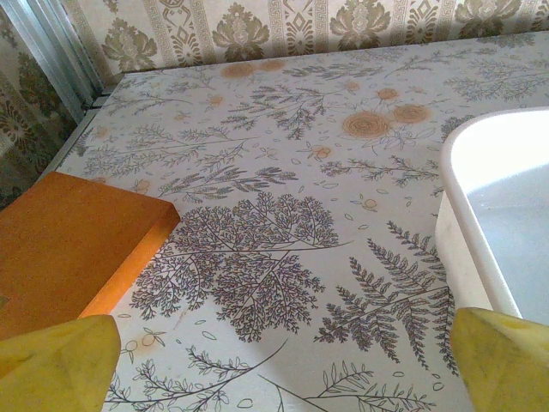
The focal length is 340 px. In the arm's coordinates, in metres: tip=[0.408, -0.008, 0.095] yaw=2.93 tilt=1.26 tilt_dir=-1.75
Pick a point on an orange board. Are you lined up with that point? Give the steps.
Orange board: pixel (61, 249)
Going straight down, the gripper lands at: (302, 407)
Error right in the picture ≈ -0.142 m
Error up in the picture ≈ 0.086 m
Picture right, in the arm's axes = (cos(yaw), sin(yaw)) = (cos(2.93), sin(2.93)) = (-0.978, 0.210)
Picture up, in the arm's axes = (-sin(yaw), cos(yaw)) = (-0.210, -0.978)
Move = error right × picture right + error up × picture up = -0.142 × (-0.978, 0.210) + 0.086 × (-0.210, -0.978) = (0.121, -0.114) m
Target = tip + move = (0.408, -0.008) + (0.121, -0.114) = (0.529, -0.122) m
Length of the move = √(0.121² + (-0.114)²) = 0.166 m
Lined up (within 0.02 m)? 0.166 ≥ 0.02, so no
